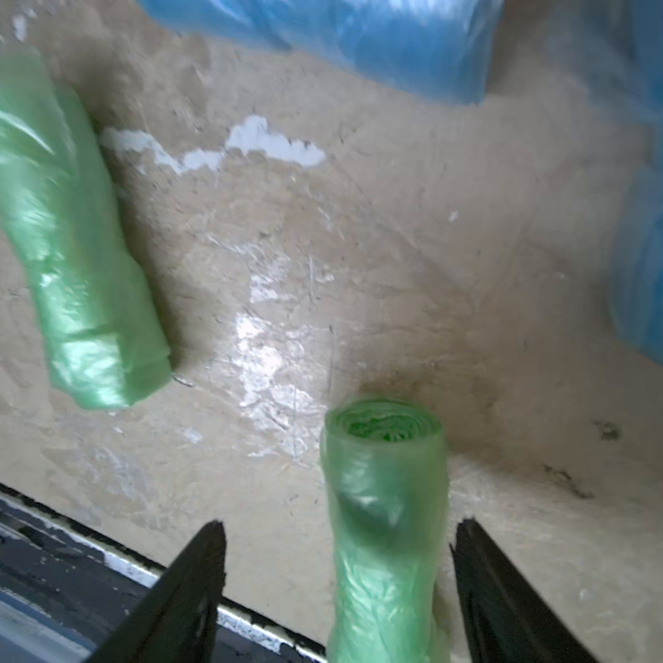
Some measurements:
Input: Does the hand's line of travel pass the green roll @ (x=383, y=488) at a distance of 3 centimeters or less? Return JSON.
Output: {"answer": true}
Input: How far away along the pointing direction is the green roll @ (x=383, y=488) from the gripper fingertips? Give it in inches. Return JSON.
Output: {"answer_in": 0.5}
